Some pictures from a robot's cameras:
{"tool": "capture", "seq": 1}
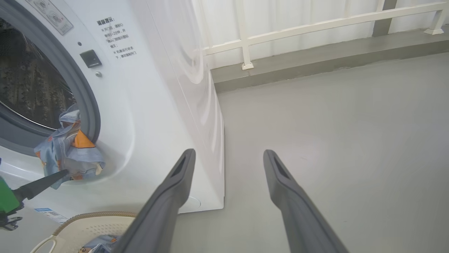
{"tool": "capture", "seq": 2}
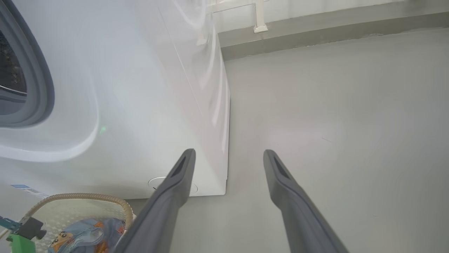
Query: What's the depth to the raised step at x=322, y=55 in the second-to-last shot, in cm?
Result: 89.4
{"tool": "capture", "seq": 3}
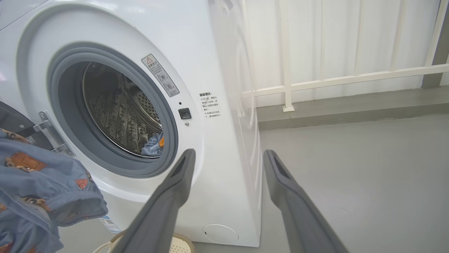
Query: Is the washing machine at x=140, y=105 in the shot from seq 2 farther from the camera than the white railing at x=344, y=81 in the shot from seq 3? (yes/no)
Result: no
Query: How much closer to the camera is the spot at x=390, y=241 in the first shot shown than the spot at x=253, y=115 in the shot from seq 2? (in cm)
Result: 22.8
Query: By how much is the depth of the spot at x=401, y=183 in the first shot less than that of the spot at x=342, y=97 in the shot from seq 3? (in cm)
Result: 58.3
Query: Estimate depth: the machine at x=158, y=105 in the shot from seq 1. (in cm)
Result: 25.1
